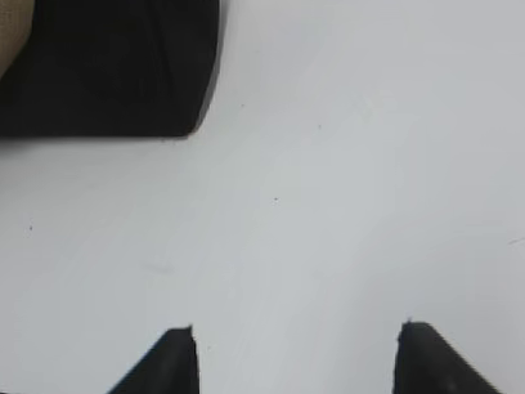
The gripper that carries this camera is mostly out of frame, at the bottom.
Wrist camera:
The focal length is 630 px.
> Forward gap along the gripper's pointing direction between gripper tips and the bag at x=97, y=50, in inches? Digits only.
11.4
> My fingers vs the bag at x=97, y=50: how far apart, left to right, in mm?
112 left
